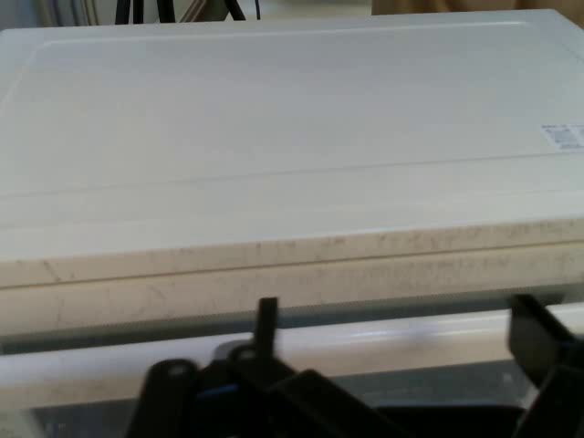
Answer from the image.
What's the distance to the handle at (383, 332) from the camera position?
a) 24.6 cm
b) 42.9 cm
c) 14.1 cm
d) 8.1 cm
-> a
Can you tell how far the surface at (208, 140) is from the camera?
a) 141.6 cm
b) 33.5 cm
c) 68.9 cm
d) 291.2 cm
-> b
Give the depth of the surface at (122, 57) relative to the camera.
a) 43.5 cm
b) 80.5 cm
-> a
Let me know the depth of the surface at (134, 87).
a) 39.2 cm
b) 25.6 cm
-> a
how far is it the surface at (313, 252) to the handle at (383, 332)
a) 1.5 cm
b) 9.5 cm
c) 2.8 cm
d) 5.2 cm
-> d
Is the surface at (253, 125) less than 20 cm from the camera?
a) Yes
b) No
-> b
